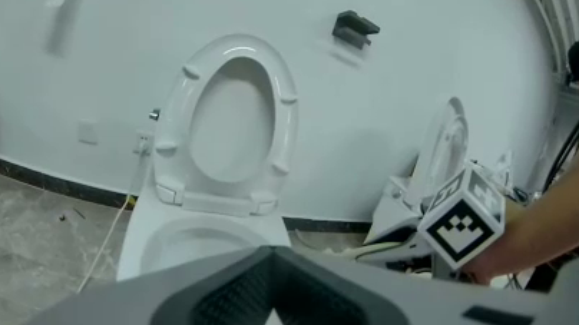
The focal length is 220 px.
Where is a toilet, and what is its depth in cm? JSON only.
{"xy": [224, 145], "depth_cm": 57.4}
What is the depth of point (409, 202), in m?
0.837
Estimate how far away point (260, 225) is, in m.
0.540
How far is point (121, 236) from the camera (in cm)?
73.5
